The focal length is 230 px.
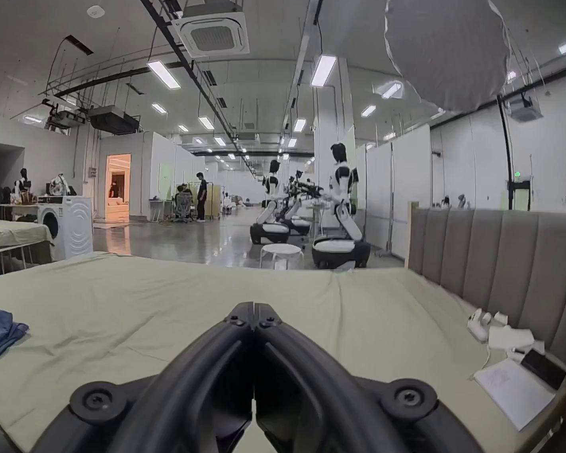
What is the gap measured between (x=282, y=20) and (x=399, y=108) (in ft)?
20.653

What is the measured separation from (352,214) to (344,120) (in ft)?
14.515

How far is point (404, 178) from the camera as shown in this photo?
9.773ft

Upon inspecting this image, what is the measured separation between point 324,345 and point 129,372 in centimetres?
45.6

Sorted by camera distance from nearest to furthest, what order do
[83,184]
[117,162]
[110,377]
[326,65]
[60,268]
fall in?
[110,377], [60,268], [326,65], [83,184], [117,162]

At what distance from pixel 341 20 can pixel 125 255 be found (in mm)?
6370

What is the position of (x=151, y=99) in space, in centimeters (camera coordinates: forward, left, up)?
(721.3, 527.9, 522.3)

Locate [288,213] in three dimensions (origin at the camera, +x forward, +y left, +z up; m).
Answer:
(5.423, -0.141, 0.317)

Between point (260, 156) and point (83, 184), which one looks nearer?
point (83, 184)

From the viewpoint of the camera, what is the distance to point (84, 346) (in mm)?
339

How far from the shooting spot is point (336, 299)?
0.819 m

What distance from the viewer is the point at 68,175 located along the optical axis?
16.695ft

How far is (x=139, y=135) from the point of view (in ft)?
20.578

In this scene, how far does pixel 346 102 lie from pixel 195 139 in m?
5.707

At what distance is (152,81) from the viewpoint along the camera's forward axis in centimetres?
610.6

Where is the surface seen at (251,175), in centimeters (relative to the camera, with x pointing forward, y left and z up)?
(822.6, 114.6, 190.3)

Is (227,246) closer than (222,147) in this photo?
Yes

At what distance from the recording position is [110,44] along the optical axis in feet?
11.539

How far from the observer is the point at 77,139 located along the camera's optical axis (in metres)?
5.156

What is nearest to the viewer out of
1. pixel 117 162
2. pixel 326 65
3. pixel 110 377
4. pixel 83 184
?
pixel 110 377

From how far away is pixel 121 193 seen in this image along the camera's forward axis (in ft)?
21.511

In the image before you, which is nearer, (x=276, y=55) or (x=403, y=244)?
(x=403, y=244)

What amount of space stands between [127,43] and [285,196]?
6.055m
